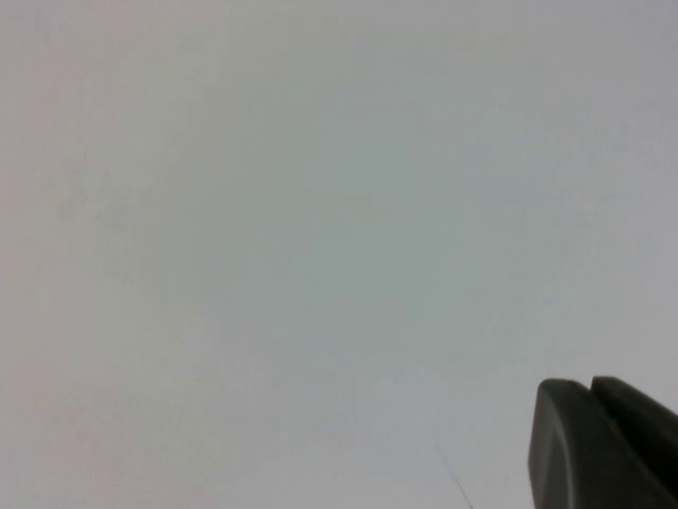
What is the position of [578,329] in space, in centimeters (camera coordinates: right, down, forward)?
(21.8, 5.9, 57.7)

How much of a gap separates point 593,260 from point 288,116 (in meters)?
0.301

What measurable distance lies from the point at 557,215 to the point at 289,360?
27.3cm

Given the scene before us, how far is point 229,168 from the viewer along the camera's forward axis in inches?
22.55

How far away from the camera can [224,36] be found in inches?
22.31

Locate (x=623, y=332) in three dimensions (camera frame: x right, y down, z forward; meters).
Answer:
(0.258, 0.062, 0.577)

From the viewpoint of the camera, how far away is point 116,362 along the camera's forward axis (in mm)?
583

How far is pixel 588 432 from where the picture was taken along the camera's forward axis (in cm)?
9.0

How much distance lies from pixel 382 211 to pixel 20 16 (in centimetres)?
36.2

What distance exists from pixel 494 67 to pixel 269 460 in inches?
16.02

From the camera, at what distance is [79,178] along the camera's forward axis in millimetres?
574

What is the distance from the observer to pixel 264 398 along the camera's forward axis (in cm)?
58.6

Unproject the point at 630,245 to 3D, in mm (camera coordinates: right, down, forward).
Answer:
(264, -16, 575)

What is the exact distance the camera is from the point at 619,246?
57.5cm

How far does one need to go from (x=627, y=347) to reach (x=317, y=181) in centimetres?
31.5

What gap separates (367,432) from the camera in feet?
1.926

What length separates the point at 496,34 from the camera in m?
0.565

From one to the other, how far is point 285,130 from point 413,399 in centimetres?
26.9
